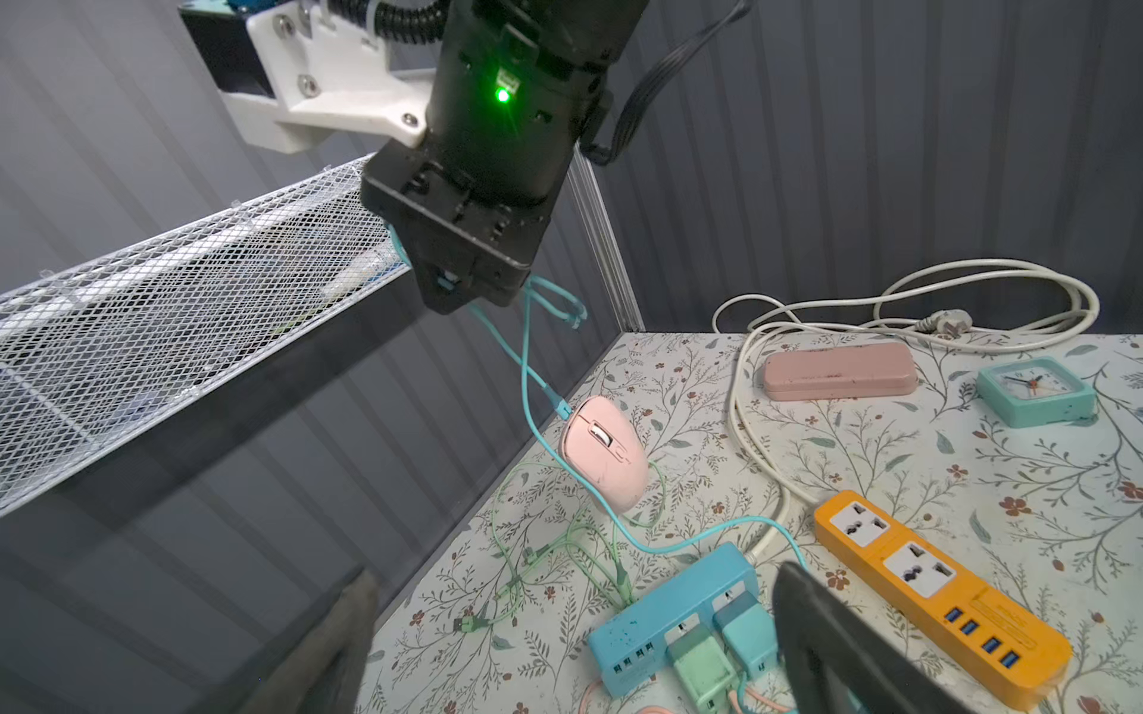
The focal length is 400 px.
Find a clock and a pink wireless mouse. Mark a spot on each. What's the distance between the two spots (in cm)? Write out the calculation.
Clock: at (1033, 392), depth: about 39.6 cm
Pink wireless mouse: at (600, 447), depth: about 30.4 cm
Offset across the image: about 43.7 cm
Depth offset = 39.6 - 30.4 = 9.2 cm
Straight-line distance = sqrt(offset across the image^2 + depth offset^2) = sqrt(43.7^2 + 9.2^2) = 44.7 cm
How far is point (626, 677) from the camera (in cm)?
34.2
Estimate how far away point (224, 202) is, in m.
0.406
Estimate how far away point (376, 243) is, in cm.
43.2
